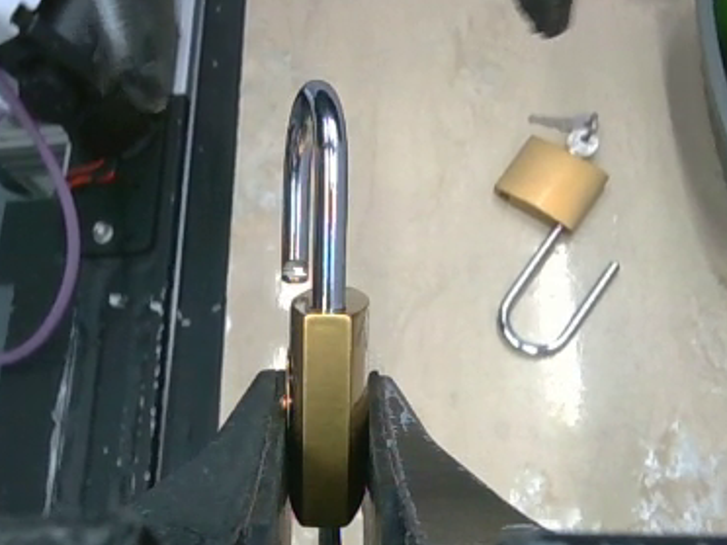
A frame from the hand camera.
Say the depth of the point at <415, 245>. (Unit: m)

0.499 m.

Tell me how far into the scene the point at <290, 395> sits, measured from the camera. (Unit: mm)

114 mm.

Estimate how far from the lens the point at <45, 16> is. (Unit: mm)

420 mm.

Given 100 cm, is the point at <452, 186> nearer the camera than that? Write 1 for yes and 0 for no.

1

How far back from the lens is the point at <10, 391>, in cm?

48.7 cm.

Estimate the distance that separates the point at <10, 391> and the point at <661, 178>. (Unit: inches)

17.3 in.

